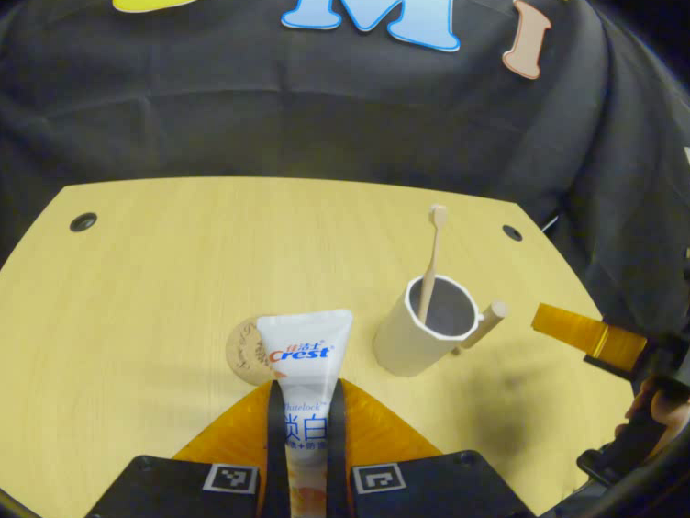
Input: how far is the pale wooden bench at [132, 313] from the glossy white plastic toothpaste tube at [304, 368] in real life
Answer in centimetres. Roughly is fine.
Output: 33 centimetres
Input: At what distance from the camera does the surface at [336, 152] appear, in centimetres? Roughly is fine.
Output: 70 centimetres
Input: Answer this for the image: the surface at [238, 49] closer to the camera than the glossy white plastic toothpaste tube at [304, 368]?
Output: no
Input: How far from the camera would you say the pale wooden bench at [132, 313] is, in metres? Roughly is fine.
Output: 0.31 metres
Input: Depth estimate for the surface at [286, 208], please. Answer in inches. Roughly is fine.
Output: 21 inches
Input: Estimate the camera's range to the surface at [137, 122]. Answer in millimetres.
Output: 507 millimetres
